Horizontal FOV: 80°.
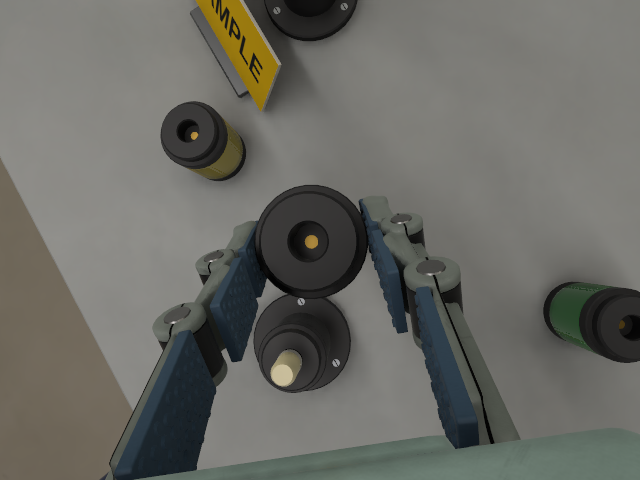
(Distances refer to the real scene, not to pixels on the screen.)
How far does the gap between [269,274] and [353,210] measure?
4.6 cm

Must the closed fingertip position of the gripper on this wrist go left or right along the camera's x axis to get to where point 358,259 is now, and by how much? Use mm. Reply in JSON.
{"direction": "right", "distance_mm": 19}

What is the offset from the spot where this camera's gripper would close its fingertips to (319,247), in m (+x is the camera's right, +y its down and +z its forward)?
(0.003, -0.001, -0.001)

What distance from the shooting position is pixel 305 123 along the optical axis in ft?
1.10

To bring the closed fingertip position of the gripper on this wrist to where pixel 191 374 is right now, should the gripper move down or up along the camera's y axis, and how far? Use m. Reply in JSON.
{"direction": "down", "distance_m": 0.033}

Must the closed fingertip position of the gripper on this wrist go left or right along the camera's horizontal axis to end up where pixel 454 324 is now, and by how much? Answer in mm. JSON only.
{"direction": "right", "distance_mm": 37}

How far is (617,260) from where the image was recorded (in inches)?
12.23

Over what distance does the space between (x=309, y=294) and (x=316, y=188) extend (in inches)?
1.81

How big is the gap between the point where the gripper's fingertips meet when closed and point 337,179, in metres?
0.17

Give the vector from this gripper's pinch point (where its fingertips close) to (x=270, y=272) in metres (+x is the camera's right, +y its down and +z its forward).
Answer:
(-0.018, 0.009, -0.010)

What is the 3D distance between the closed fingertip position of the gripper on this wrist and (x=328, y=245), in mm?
15

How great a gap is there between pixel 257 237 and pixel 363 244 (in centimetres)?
4.6

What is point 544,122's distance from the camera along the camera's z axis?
0.32m

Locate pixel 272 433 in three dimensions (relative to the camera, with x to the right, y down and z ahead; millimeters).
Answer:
(-41, 168, 330)

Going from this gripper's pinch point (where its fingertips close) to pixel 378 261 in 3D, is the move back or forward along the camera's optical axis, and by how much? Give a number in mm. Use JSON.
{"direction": "back", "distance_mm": 29}

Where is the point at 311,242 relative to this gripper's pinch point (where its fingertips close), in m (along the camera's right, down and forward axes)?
(-0.001, -0.003, -0.001)

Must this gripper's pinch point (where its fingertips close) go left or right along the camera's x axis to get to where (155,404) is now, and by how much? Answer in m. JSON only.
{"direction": "left", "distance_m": 0.034}

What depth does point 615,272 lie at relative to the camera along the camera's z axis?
0.31m

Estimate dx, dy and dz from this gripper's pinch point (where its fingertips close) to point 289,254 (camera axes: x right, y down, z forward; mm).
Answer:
(-10, 2, -12)

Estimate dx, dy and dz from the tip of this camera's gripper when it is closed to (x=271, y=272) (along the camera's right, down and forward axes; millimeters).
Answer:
(-17, 9, -11)
